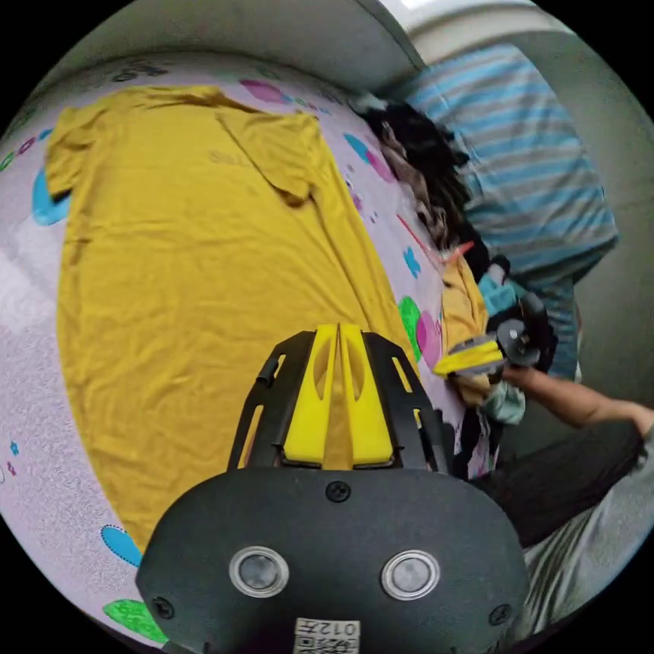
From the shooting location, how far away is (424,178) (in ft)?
2.129

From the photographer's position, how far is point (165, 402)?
0.169 meters

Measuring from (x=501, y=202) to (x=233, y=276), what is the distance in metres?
1.247

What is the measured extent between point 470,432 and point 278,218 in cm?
86.0

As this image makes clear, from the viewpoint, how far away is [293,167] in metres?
0.328

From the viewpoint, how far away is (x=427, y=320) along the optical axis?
1.779ft

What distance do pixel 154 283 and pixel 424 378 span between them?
0.532m

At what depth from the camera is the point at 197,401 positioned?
0.189 m

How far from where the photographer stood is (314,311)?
30.4 cm

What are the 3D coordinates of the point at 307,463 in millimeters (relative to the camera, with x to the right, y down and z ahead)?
(-6, 44, 60)

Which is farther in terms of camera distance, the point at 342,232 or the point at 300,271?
the point at 342,232

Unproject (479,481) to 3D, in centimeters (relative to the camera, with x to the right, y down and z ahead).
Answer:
(30.9, 31.4, 29.8)

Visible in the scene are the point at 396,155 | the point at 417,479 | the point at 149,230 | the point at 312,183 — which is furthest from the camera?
the point at 396,155

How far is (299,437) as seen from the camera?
2.59 inches

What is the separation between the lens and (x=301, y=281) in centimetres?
30.1

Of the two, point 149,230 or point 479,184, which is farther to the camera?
point 479,184

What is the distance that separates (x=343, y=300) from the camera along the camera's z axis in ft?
1.130

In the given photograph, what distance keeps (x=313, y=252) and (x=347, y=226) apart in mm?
119

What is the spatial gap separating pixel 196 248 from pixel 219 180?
0.115 metres

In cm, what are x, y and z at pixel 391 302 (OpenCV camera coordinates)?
(12.9, -5.0, 41.6)

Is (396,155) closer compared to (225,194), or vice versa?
(225,194)

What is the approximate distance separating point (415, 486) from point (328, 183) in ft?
1.564

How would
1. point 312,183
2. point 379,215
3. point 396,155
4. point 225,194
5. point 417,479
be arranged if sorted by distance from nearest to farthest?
point 417,479 → point 225,194 → point 312,183 → point 379,215 → point 396,155
